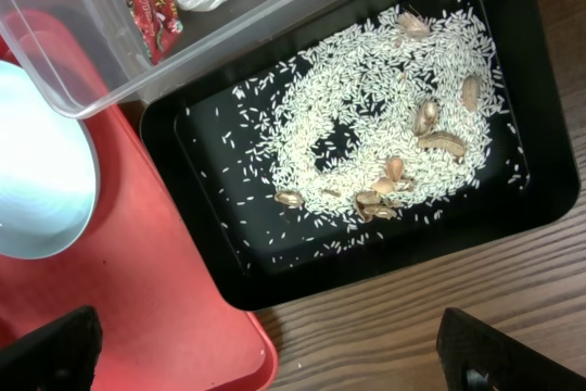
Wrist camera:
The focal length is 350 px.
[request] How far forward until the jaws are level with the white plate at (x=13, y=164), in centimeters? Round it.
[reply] 24
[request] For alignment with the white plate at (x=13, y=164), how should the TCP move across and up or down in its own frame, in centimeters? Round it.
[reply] 25 left; 4 down
